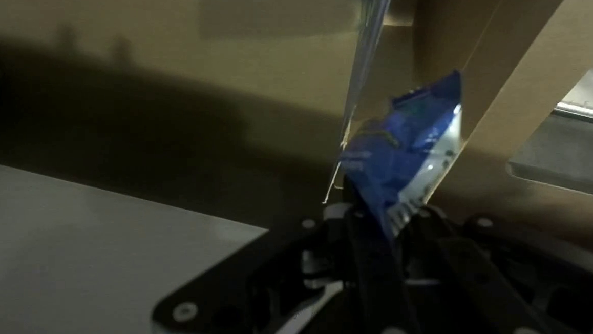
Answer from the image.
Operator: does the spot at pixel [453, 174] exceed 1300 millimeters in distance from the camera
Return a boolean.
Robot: false
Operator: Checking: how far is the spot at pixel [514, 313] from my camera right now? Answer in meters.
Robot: 0.074
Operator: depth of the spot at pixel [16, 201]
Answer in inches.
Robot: 24.2
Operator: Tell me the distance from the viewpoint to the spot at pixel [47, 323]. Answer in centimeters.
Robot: 50.3
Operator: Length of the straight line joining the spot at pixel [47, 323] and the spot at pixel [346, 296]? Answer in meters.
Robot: 0.559
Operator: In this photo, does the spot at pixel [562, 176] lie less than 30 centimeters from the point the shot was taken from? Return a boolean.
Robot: false
